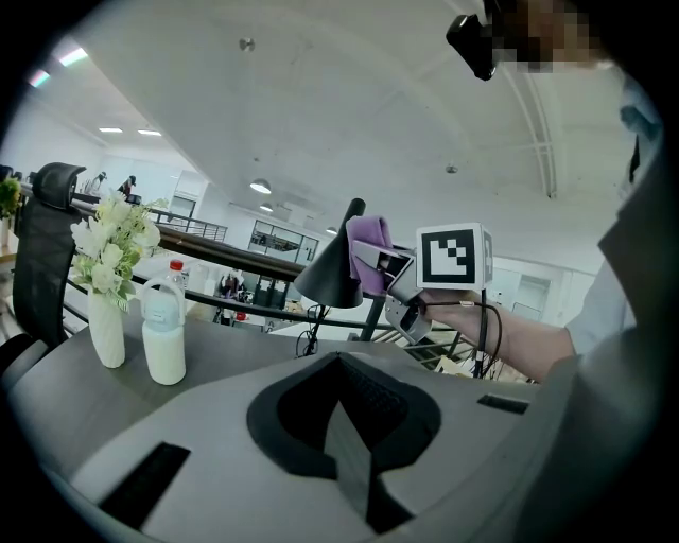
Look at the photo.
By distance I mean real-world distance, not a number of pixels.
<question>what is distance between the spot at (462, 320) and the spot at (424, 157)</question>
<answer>roughly 3.54 m</answer>
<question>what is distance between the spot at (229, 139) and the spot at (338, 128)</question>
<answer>roughly 2.31 m</answer>
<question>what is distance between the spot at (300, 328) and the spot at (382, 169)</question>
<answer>roughly 3.65 m</answer>
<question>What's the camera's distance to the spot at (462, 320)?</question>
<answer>roughly 0.16 m</answer>
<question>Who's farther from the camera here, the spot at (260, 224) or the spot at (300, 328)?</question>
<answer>the spot at (260, 224)</answer>
